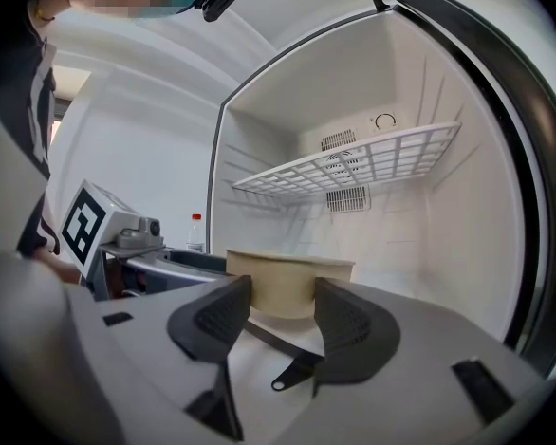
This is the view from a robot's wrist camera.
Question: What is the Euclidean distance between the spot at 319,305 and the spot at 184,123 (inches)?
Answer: 41.2 in

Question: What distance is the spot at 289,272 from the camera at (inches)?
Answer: 4.3 in

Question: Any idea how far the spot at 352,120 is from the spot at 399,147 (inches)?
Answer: 8.9 in

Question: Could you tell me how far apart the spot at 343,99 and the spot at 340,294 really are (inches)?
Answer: 14.3 in

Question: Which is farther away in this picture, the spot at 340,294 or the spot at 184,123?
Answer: the spot at 184,123

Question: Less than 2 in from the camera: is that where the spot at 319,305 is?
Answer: no

